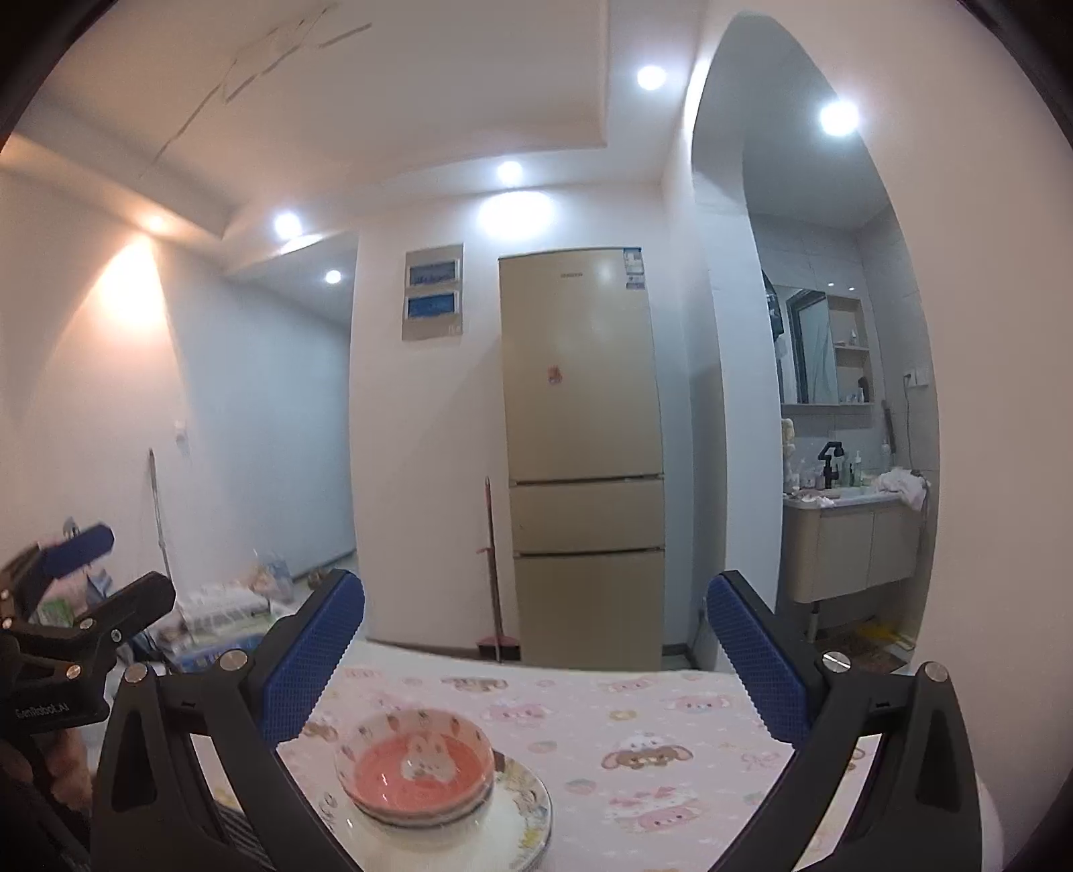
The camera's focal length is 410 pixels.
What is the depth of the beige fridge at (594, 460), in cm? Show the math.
Real size ≈ 51.5 cm
Edges: (509, 465), (662, 457)
Size in the image = √((662 - 509)² + (465 - 457)²) = 153 px
Depth = focal length × real size / size in the image = 410 × 51.5 / 153 = 138.0 cm
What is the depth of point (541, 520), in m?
1.373
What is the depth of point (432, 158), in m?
1.608
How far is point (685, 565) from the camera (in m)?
1.796
